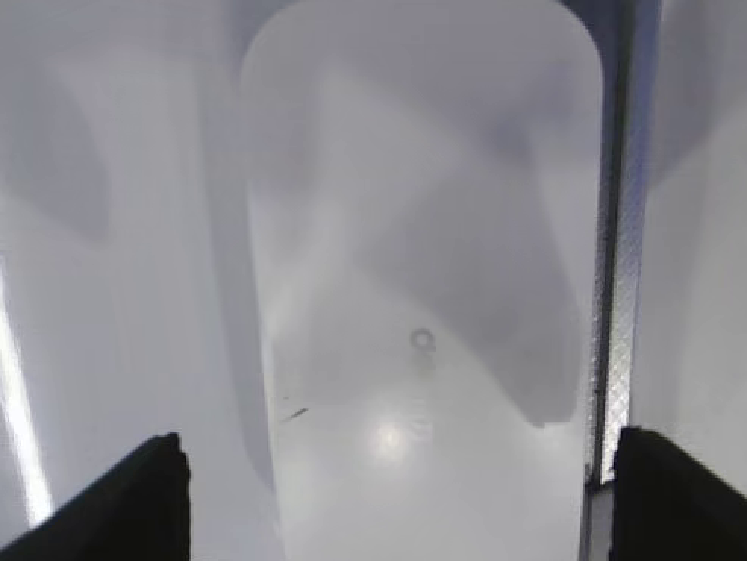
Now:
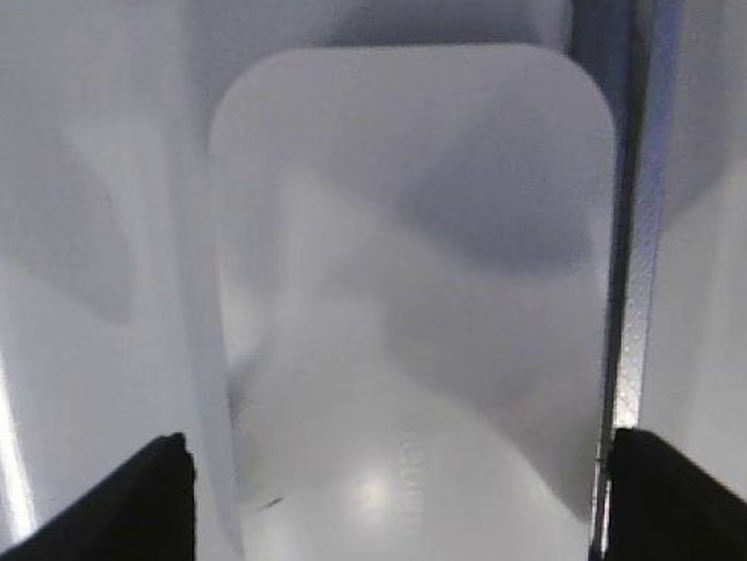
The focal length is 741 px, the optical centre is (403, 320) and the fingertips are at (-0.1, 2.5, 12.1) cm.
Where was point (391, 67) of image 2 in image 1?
[405, 10]
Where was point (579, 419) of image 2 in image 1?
[571, 360]
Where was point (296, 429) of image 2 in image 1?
[318, 344]
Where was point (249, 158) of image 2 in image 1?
[277, 94]
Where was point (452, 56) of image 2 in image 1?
[458, 1]
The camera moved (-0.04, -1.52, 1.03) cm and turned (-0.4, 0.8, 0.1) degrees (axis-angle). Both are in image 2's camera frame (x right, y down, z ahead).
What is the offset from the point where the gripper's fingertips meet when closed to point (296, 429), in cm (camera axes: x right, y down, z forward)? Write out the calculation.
Match in image 1: (318, 344)
Lens distortion: small
Corrected for the turn = (318, 344) rotated by (0.4, -0.8, -0.1) degrees = (308, 339)
Parallax in y = 339 − 429 = -90 px
Pixels from centre = 339 − 320 = 19 px
Depth = (focal length × move down − pixels from centre × move ahead) ÷ parallax = (741 × (-1.52) − 19 × 1.03) ÷ (-90) = (-1126.32 − 19.57) ÷ (-90) = -1145.89 ÷ (-90) = 12.7 cm
Right of the camera = (x − centre x) × depth ÷ focal length = (296 − 403) × 12.7 ÷ 741 = -1.8 cm
Down from the camera = (y − centre y) × depth ÷ focal length = (429 − 320) × 12.7 ÷ 741 = 1.9 cm
From the fingertips = (right, down, depth) − fingertips = (-1.8, 1.9, 12.7) − (-0.1, 2.5, 12.1) = (-1.7, -0.6, 0.6) cm
Is that point where the fingertips would close? maybe
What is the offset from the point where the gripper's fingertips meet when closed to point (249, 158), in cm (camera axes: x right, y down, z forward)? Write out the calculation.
Match in image 1: (277, 94)
Lens distortion: small
Corrected for the turn = (277, 94) rotated by (0.4, -0.8, -0.1) degrees = (266, 88)
Parallax in y = 88 − 158 = -70 px
Pixels from centre = 88 − 320 = -232 px
Depth = (focal length × move down − pixels from centre × move ahead) ÷ parallax = (741 × (-1.52) − (-232) × 1.03) ÷ (-70) = (-1126.32 − (-238.96)) ÷ (-70) = -887.36 ÷ (-70) = 12.7 cm
Right of the camera = (x − centre x) × depth ÷ focal length = (249 − 403) × 12.7 ÷ 741 = -2.6 cm
Down from the camera = (y − centre y) × depth ÷ focal length = (158 − 320) × 12.7 ÷ 741 = -2.8 cm
From the fingertips = (right, down, depth) − fingertips = (-2.6, -2.8, 12.7) − (-0.1, 2.5, 12.1) = (-2.5, -5.3, 0.6) cm
Is that point where the fingertips would close? no
